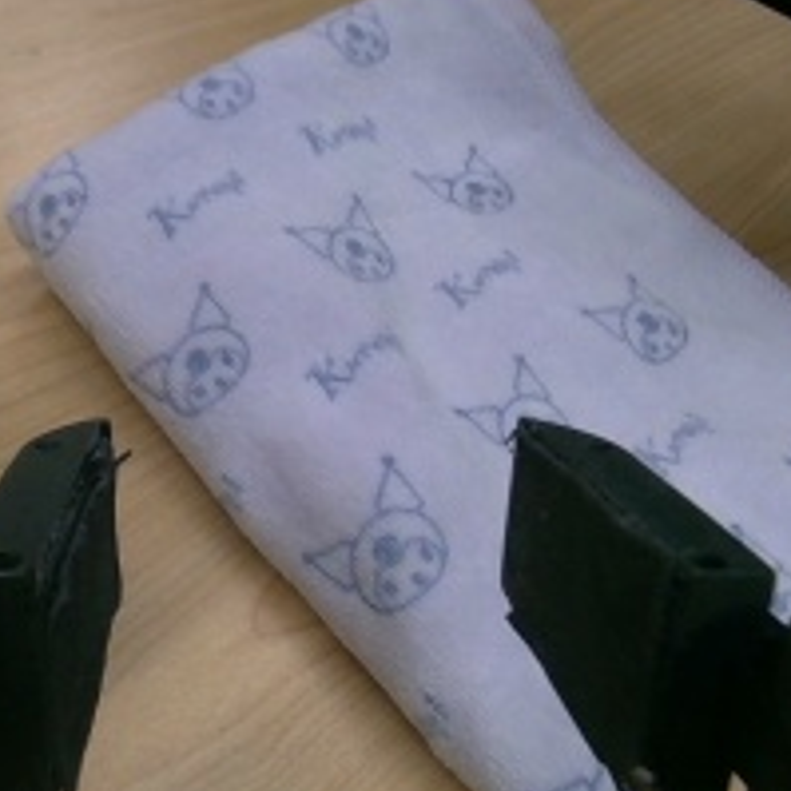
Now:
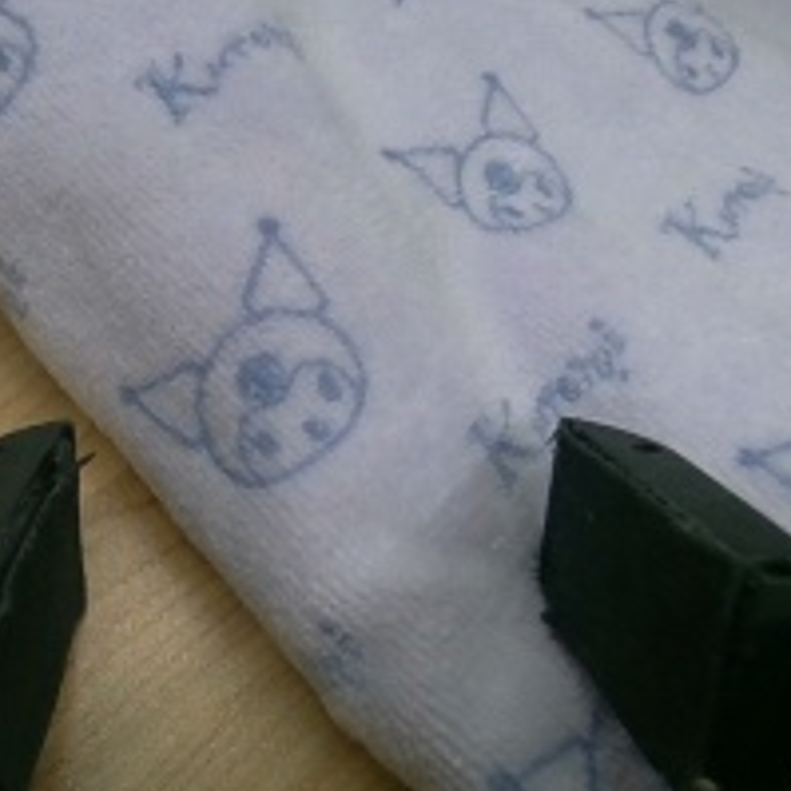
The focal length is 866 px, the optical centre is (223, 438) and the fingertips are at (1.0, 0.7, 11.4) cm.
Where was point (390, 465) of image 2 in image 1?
[463, 598]
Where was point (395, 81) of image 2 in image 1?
[460, 362]
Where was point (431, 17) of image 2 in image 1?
[481, 318]
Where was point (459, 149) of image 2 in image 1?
[500, 407]
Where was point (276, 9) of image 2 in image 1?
[386, 322]
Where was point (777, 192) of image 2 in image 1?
[707, 431]
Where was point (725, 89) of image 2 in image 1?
[677, 359]
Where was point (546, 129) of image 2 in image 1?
[555, 391]
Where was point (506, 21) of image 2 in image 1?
[529, 319]
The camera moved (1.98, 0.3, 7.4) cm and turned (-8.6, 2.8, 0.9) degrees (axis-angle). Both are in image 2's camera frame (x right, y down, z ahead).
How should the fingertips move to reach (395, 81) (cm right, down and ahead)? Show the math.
In image 1: (460, 362)
Lens distortion: small
With the camera's turn undone = (460, 362) rotated by (8.6, -2.8, -0.9) degrees = (418, 227)
Disparity in y = 227 - 81 = 146 px
Pixels from centre = 227 - 438 = -211 px
Depth = (focal length · move down - pixels from centre · move ahead) / disparity = (866 · 0.3 - (-211) · 7.4) / 146 = (259.8 - (-1561.4)) / 146 = 1821.2 / 146 = 12.5 cm
Right of the camera = (x - centre x) · depth / focal length = (395 - 223) · 12.5 / 866 = 2.5 cm
Down from the camera = (y - centre y) · depth / focal length = (81 - 438) · 12.5 / 866 = -5.2 cm
Offset = (right, down, depth) - fingertips = (2.5, -5.2, 12.5) - (1.0, 0.7, 11.4) = (1.5, -5.9, 1.1) cm
Between the fingers? no
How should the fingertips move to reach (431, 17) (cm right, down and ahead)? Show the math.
In image 1: (481, 318)
Lens distortion: small
With the camera's turn undone = (481, 318) rotated by (8.6, -2.8, -0.9) degrees = (440, 180)
Disparity in y = 180 - 17 = 163 px
Pixels from centre = 180 - 438 = -258 px
Depth = (focal length · move down - pixels from centre · move ahead) / disparity = (866 · 0.3 - (-258) · 7.4) / 163 = (259.8 - (-1909.2)) / 163 = 2169 / 163 = 13.3 cm
Right of the camera = (x - centre x) · depth / focal length = (431 - 223) · 13.3 / 866 = 3.2 cm
Down from the camera = (y - centre y) · depth / focal length = (17 - 438) · 13.3 / 866 = -6.5 cm
Offset = (right, down, depth) - fingertips = (3.2, -6.5, 13.3) - (1.0, 0.7, 11.4) = (2.2, -7.2, 1.9) cm
Between the fingers? no
